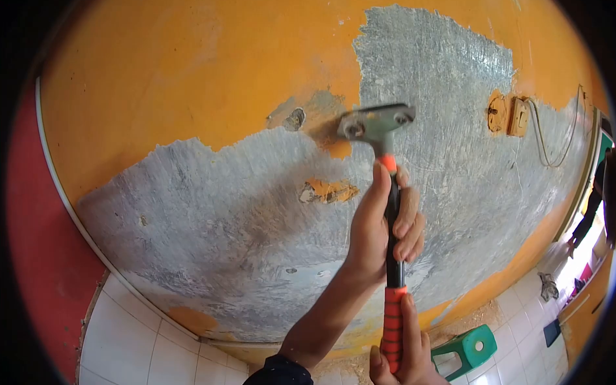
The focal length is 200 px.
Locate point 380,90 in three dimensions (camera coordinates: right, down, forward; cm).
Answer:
(8.7, -12.4, 21.0)

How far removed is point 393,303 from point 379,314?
580mm

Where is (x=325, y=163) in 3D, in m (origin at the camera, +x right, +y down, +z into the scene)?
(0.023, -0.038, 0.262)

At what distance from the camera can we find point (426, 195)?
306mm

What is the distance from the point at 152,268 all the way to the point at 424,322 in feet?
4.162

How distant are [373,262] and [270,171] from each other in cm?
16.9

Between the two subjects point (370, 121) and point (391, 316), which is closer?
point (391, 316)

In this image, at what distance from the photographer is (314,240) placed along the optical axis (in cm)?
33.8

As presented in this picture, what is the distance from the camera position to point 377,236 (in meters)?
0.173

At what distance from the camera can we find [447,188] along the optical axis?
30.2cm

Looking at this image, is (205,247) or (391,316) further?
(205,247)

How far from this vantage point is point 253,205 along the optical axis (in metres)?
0.289

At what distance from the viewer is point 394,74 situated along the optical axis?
0.197 meters

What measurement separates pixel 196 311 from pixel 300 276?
434 millimetres

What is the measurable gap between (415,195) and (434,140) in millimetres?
132

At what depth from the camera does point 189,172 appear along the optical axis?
0.251 meters

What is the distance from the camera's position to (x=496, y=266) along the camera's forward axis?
1.919ft

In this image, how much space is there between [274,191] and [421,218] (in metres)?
0.193

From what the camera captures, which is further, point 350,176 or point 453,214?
point 453,214

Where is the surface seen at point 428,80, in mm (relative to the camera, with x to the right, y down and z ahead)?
(157, -149, 198)

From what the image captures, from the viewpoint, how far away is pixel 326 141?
24.5 centimetres

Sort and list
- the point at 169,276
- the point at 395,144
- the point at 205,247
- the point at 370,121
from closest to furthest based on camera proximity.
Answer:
1. the point at 370,121
2. the point at 395,144
3. the point at 205,247
4. the point at 169,276

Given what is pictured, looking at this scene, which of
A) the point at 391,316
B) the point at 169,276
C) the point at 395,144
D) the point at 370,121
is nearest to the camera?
the point at 391,316
